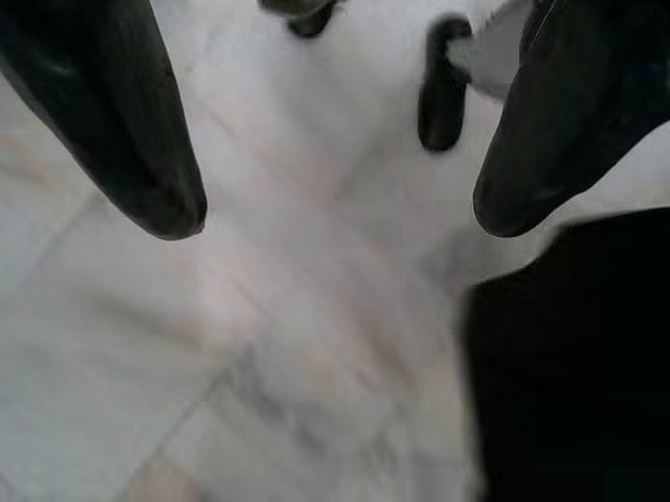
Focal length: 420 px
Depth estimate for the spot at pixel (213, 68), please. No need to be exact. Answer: approximately 573 mm
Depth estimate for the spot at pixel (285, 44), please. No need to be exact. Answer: approximately 572 mm
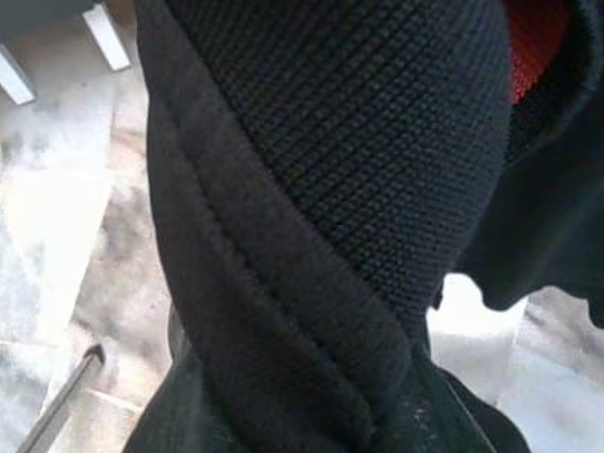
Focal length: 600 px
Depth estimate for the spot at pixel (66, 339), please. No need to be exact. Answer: approximately 827 mm
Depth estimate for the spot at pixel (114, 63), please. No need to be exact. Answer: approximately 1036 mm
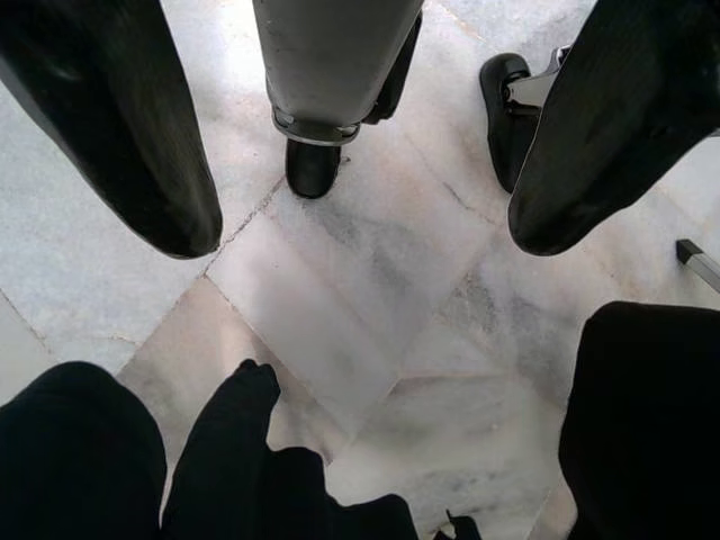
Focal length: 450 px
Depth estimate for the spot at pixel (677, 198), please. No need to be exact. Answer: approximately 649 mm
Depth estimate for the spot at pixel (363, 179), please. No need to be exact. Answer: approximately 595 mm
